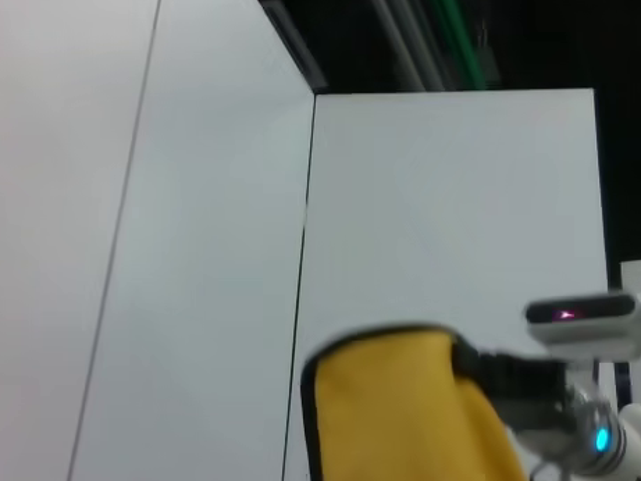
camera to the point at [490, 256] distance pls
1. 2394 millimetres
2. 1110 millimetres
2.
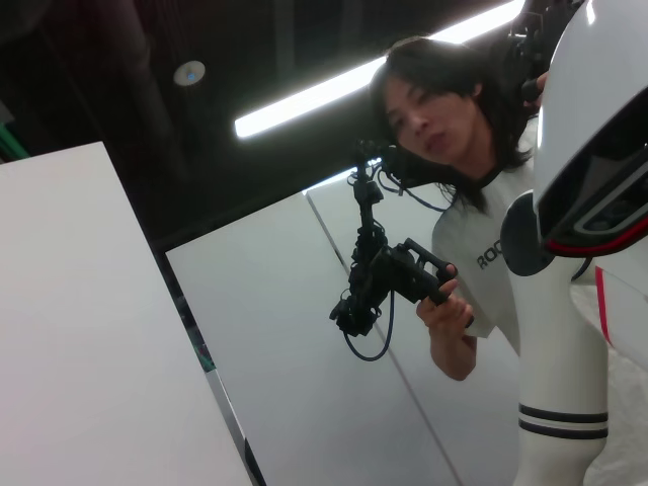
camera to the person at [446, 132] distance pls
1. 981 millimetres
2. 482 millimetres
1.
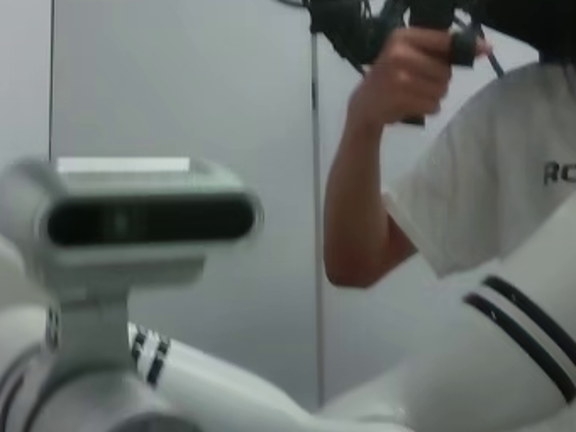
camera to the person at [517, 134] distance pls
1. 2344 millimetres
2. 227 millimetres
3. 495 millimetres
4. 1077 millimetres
4.
